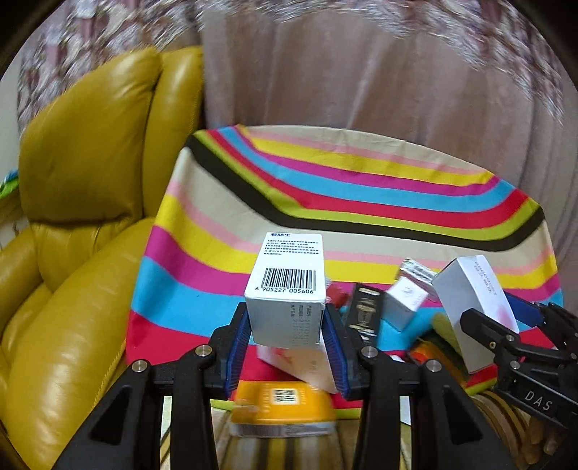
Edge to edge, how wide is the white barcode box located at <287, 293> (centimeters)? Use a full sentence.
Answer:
From the image, the width of the white barcode box located at <287, 293> is estimated at 3.8 centimeters.
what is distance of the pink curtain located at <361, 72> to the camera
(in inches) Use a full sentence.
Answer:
The pink curtain located at <361, 72> sits 16.7 inches from the camera.
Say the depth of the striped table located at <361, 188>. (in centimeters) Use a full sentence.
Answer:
The distance from the camera to the striped table located at <361, 188> is 53.8 centimeters.
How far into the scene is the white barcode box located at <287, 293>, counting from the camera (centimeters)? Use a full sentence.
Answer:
From where the picture was taken, the white barcode box located at <287, 293> is about 10.2 centimeters away.
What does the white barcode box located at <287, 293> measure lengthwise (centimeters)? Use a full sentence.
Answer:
The length of the white barcode box located at <287, 293> is about 7.2 centimeters.
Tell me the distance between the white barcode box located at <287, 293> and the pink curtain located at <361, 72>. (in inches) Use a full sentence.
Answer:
The pink curtain located at <361, 72> lies at a distance from the white barcode box located at <287, 293> of about 24.3 inches.
